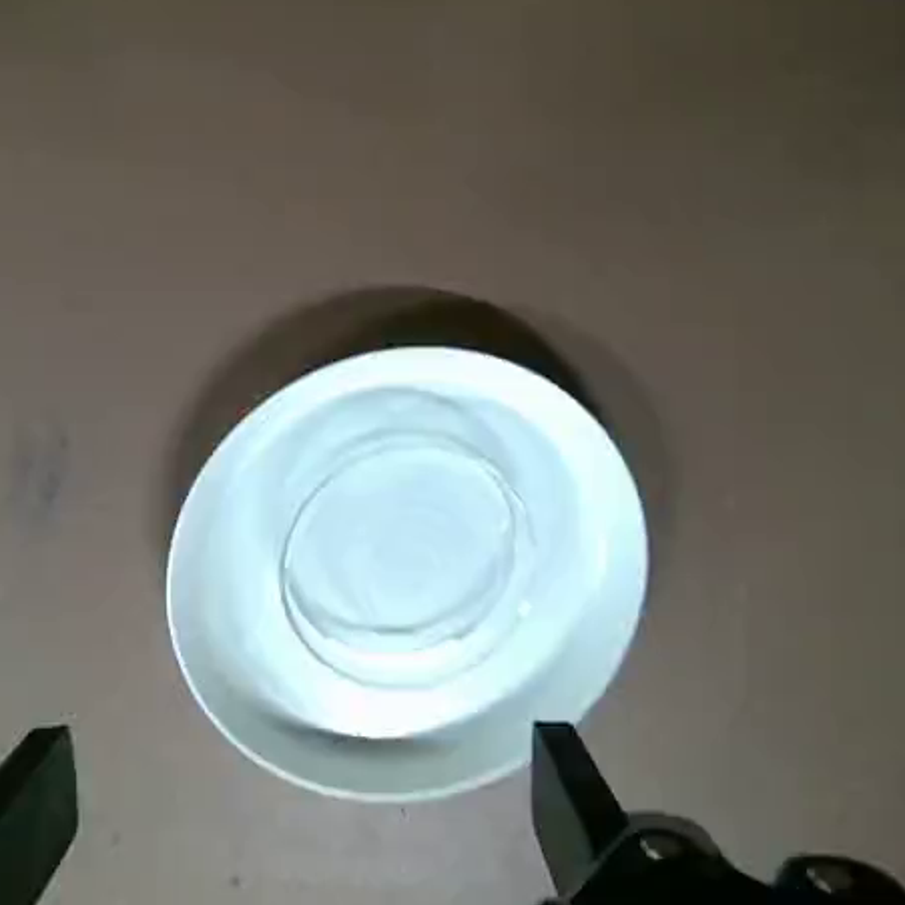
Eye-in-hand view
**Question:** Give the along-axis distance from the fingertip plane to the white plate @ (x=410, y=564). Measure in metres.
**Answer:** 0.156 metres from the fingertips.

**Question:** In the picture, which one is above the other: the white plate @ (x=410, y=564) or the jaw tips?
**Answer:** The white plate @ (x=410, y=564) appears above the jaw tips in the picture.

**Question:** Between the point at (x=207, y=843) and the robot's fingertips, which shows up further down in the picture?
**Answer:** In the picture, the point at (x=207, y=843) appears further down.

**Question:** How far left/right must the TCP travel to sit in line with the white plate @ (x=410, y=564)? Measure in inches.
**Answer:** My estimate is 1.2 inches right.

